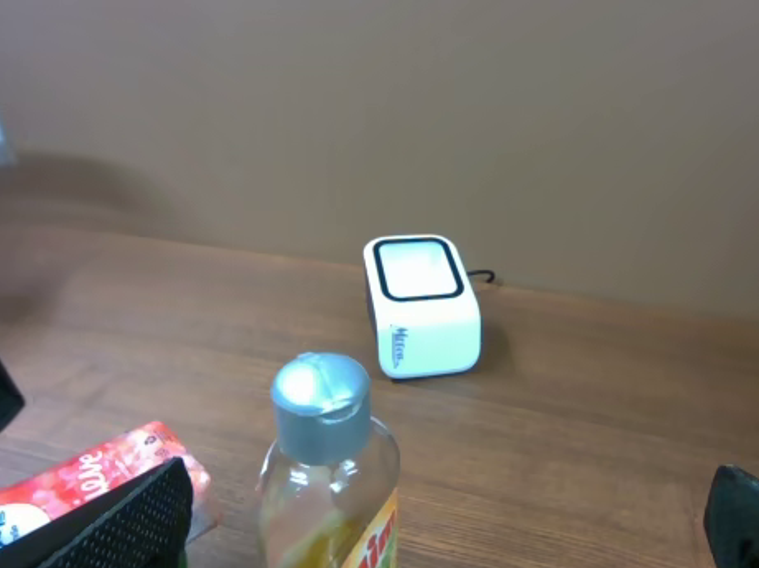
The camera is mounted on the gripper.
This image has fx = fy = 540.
Operator: Placing cropped thumbnails of the red packet located at (32, 502) and the yellow bottle located at (331, 463) side by side in their original left-to-right order, which would be at the right end, the yellow bottle located at (331, 463) or the red packet located at (32, 502)?
Robot: The yellow bottle
Operator: Turned a quarter turn clockwise, would the yellow bottle located at (331, 463) sit above the red packet located at (32, 502) in the picture?
Robot: No
